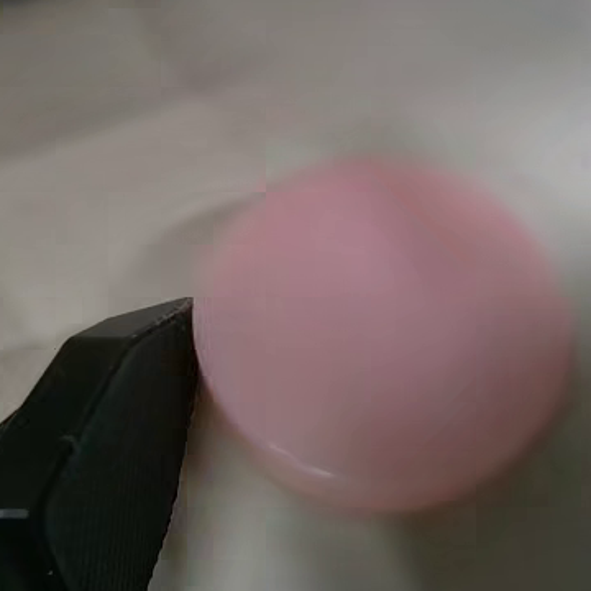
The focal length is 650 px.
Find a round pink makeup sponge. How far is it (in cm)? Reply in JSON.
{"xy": [383, 327], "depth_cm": 9.1}
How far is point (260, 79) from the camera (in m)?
0.126
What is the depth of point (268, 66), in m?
0.129
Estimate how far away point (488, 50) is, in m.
0.139
